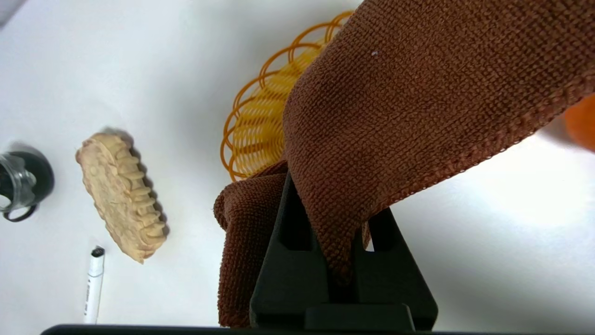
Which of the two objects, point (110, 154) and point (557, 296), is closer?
point (557, 296)

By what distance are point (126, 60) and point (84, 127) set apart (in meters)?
0.12

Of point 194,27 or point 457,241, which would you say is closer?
point 457,241

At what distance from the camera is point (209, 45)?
320 mm

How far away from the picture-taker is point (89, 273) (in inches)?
16.49

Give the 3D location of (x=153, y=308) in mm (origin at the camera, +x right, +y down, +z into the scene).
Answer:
(-207, 196, 422)

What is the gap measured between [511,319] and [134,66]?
475mm

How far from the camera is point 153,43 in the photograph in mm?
342

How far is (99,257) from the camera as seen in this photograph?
0.41m

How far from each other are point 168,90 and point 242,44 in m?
0.11

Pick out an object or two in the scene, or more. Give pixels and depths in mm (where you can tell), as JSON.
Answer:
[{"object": "towel", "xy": [418, 107]}, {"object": "basket", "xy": [257, 125], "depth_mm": 284}]

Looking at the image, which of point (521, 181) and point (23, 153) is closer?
point (521, 181)

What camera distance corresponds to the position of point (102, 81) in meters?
0.37

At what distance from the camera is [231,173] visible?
29.1 cm

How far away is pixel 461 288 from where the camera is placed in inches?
11.05

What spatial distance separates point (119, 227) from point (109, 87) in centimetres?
17.3

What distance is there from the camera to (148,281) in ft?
1.36

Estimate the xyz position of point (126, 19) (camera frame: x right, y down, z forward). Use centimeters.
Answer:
(-20.2, -17.4, 34.8)
